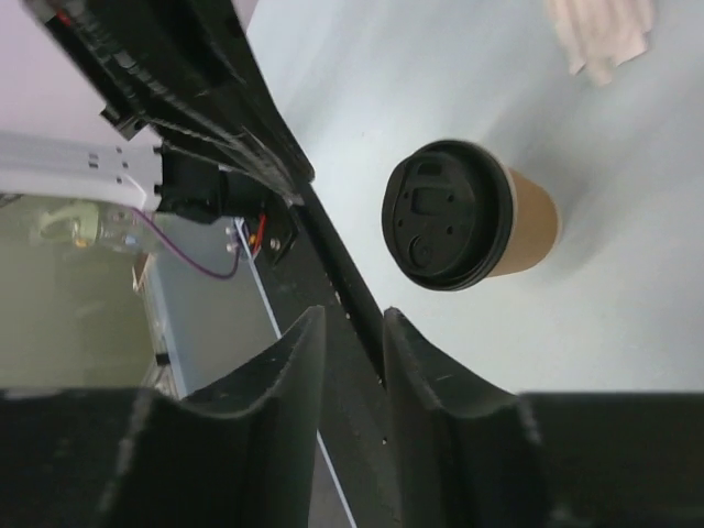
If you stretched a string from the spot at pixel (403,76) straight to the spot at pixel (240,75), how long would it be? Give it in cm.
26.0

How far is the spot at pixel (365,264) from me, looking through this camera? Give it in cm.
44.4

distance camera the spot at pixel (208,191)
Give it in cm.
50.7

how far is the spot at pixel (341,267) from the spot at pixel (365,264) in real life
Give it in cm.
4.1

